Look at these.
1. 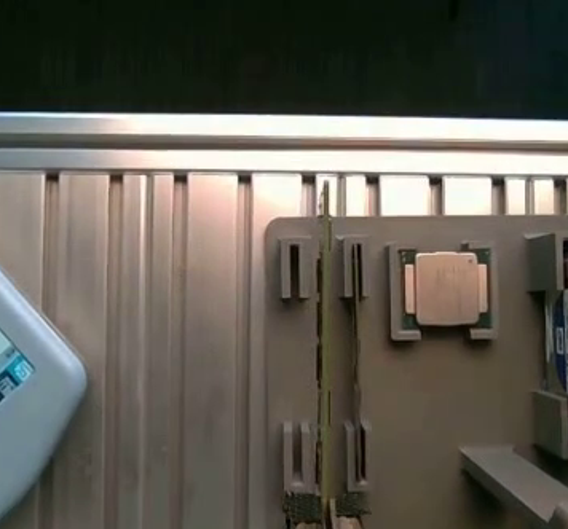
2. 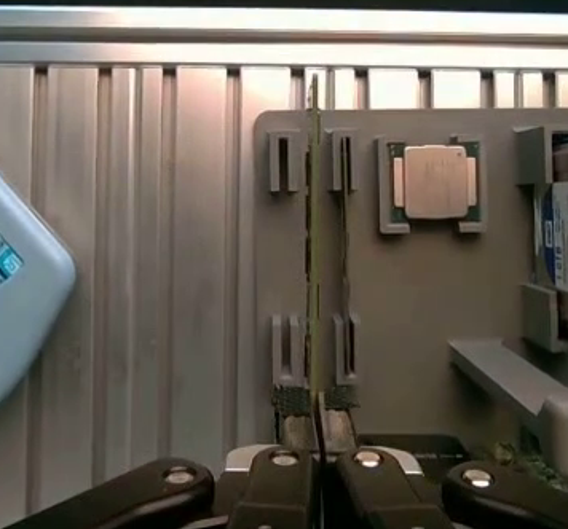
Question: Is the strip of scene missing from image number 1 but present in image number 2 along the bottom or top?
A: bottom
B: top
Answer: A

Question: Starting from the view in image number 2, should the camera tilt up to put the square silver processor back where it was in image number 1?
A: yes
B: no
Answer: A

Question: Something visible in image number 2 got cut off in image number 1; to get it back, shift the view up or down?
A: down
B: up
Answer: A

